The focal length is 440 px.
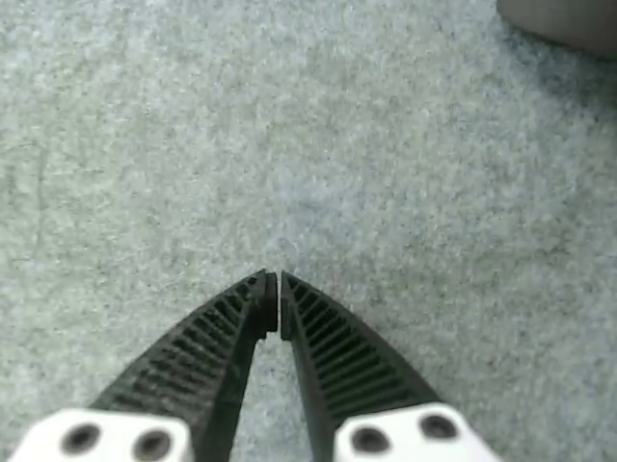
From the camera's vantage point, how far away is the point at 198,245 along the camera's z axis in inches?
5.49

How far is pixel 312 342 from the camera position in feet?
0.33

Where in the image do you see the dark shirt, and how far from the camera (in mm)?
(564, 19), 118 mm

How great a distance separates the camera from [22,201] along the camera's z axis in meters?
0.14

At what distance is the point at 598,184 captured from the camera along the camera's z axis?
134 millimetres

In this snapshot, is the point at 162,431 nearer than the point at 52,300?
Yes

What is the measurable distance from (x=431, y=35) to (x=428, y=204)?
5.4cm

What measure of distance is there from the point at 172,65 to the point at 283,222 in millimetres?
63

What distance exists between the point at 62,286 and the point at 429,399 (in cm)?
11.7

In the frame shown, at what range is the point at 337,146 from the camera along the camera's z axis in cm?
13.9

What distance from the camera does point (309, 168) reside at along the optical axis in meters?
0.14

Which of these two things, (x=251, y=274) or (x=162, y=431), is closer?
(x=162, y=431)

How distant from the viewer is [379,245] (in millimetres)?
136

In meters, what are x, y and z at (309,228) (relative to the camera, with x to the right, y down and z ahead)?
(0.002, 0.001, 0.138)

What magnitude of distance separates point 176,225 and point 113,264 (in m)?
0.02

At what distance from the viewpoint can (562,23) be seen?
0.12 metres

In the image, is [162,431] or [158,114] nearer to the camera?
[162,431]

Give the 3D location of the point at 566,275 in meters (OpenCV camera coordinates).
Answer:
(0.079, 0.015, 0.133)
